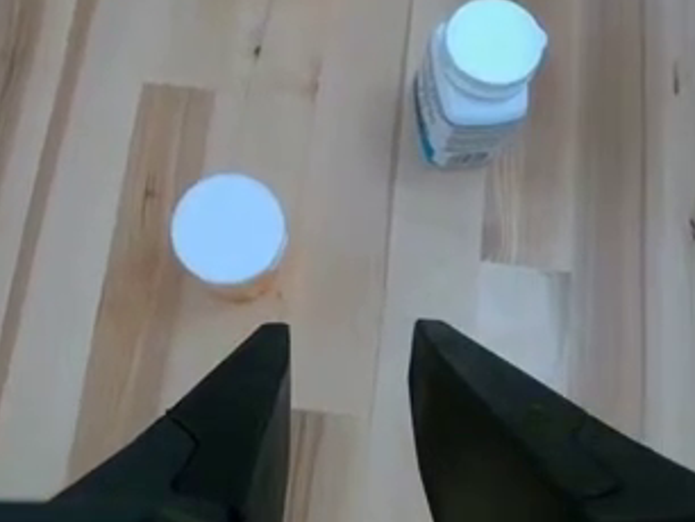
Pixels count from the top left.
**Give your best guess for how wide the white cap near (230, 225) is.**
4.5cm

